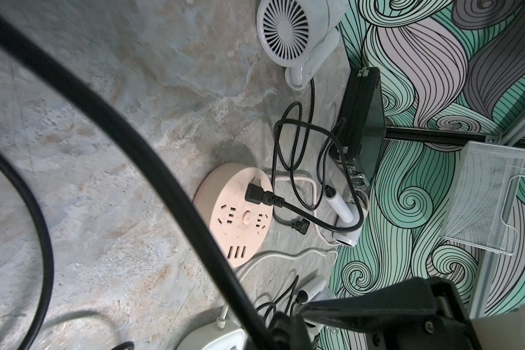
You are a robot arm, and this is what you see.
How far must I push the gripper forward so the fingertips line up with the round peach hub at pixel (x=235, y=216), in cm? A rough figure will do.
The forward distance from the fingertips along the gripper's axis to the round peach hub at pixel (x=235, y=216) is 14 centimeters.
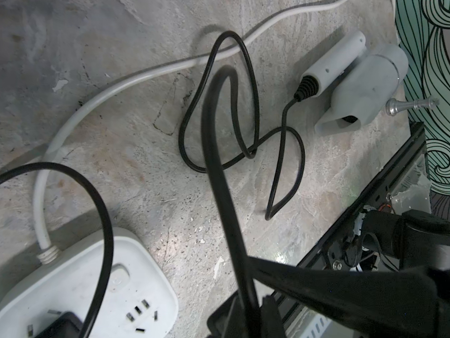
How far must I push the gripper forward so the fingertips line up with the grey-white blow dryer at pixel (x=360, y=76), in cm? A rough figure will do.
The forward distance from the fingertips along the gripper's axis to the grey-white blow dryer at pixel (x=360, y=76) is 27 centimeters.
